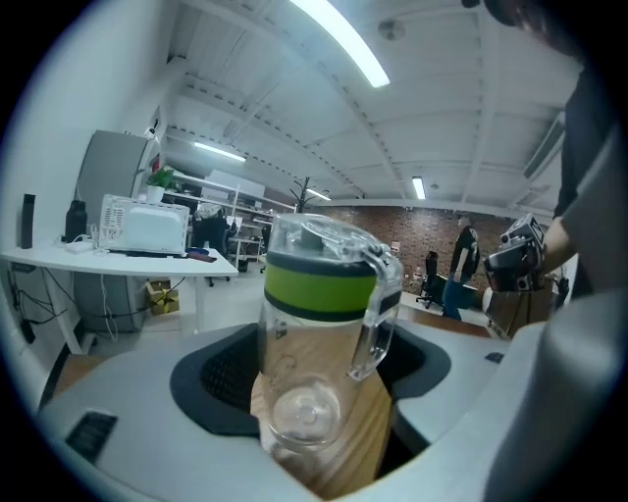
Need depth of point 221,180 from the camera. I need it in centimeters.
about 391.2 centimeters
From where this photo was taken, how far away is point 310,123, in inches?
about 83.2 inches
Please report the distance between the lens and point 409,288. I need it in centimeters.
about 389.3 centimeters
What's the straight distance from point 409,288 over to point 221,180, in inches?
about 260.0 inches
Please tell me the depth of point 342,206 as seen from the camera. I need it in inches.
about 219.5 inches
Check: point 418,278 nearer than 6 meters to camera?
yes
